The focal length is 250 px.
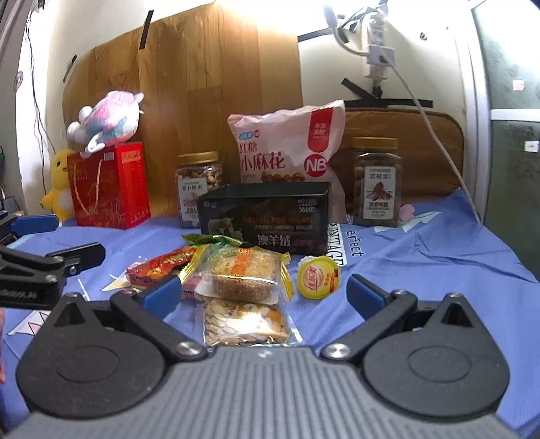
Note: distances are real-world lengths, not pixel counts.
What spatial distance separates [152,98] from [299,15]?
0.416 meters

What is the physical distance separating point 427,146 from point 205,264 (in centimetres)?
51.3

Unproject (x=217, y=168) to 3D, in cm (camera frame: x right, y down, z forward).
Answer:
(-10.1, -10.4, 51.9)

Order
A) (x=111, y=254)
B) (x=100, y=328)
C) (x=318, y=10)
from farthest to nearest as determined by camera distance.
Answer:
(x=318, y=10) > (x=111, y=254) > (x=100, y=328)

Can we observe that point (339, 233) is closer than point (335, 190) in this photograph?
Yes

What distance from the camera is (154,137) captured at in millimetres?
580

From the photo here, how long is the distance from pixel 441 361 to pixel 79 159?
703mm

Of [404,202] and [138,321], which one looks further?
[404,202]

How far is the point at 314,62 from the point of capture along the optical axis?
0.469 metres

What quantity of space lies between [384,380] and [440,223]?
0.426 metres

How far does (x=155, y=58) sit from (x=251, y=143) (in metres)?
0.371

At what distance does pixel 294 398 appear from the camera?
42 millimetres

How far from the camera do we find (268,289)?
0.744 ft

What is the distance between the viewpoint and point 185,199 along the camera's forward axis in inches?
19.86

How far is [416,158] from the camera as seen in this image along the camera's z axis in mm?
471

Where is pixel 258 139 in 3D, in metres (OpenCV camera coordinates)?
(-0.012, -0.153, 0.474)

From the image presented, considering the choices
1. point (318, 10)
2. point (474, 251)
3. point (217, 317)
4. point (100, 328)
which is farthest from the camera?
point (318, 10)

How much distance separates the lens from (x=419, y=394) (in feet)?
0.116

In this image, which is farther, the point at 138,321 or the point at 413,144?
the point at 413,144

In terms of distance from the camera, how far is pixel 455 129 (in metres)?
0.434

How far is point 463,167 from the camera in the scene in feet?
1.519

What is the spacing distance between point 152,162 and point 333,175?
0.454m

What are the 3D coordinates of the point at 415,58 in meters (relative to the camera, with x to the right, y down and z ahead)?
(0.350, -0.369, 0.415)
